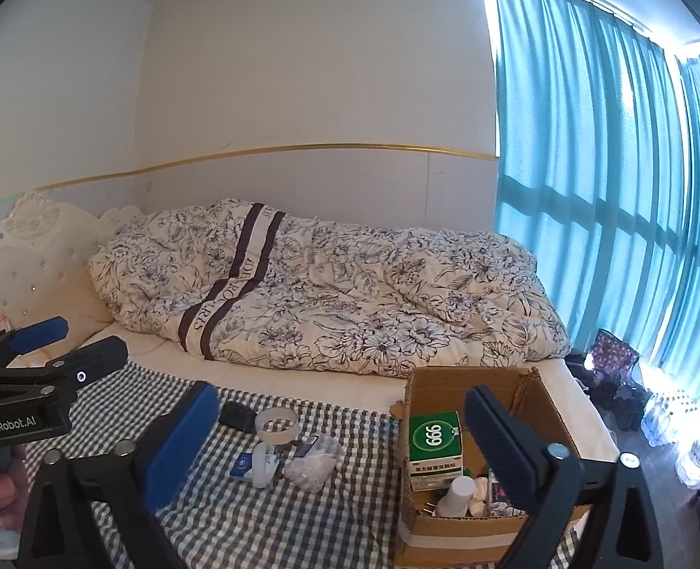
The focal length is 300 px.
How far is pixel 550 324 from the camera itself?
0.642 meters

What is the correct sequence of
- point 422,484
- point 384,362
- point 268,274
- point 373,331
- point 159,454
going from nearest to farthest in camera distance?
1. point 159,454
2. point 422,484
3. point 384,362
4. point 373,331
5. point 268,274

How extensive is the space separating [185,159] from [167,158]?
0.154 m

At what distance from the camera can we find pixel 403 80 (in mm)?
1135

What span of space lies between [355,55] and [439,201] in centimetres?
82.1

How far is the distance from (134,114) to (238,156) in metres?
0.950

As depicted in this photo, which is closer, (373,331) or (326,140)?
(373,331)

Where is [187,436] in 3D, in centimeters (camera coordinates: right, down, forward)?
(-5.4, 5.1, 8.1)

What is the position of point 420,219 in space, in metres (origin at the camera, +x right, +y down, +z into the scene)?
(0.323, -0.300, 1.337)

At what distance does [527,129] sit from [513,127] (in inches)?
3.13

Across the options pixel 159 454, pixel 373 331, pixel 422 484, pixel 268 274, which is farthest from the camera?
pixel 268 274

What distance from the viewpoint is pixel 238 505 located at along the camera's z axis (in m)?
0.340

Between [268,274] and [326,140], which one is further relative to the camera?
[326,140]

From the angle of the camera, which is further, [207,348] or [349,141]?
[349,141]

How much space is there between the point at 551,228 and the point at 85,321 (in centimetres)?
209.1

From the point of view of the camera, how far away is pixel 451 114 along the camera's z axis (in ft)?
3.789

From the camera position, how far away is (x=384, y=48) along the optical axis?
3.580 feet

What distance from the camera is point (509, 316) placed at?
672mm

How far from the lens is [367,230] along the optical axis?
3.571ft

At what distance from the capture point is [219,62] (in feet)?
3.986

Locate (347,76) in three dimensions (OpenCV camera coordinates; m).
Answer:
(-0.006, -0.981, 1.171)

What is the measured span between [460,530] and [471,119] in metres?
1.441

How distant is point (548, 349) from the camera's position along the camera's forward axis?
620mm
